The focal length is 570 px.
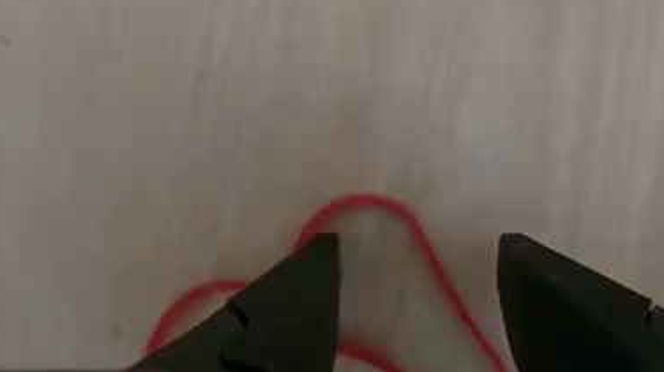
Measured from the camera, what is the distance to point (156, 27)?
0.11 m

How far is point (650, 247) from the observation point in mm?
115

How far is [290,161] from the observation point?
11.3 cm

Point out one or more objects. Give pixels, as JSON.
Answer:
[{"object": "red rubber band", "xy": [362, 205]}]

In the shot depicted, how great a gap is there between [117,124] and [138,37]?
0.057ft

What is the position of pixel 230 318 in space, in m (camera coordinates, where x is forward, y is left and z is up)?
(0.072, 0.012, -0.016)

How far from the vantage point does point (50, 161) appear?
0.368 ft

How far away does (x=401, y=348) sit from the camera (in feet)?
0.38

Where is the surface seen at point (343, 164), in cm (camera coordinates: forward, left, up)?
(11.3, -0.2, 0.4)

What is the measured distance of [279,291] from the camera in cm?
7.9

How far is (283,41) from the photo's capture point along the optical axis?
0.367 ft

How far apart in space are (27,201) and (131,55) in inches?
1.36

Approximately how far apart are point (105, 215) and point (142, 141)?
16 millimetres

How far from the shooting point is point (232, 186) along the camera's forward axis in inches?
4.45

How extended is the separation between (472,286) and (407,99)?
0.131 ft
